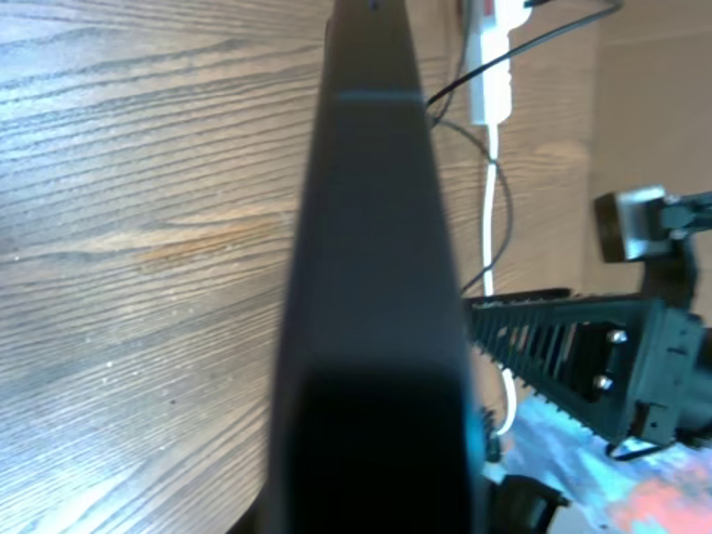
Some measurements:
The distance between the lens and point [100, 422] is 31.1 cm.
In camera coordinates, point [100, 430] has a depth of 31.1 cm.
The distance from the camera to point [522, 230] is 74.5 cm.
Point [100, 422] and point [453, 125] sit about 46.2 cm from each other.
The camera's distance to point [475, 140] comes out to 60.2 cm.
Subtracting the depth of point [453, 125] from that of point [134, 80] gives -26.6 cm.
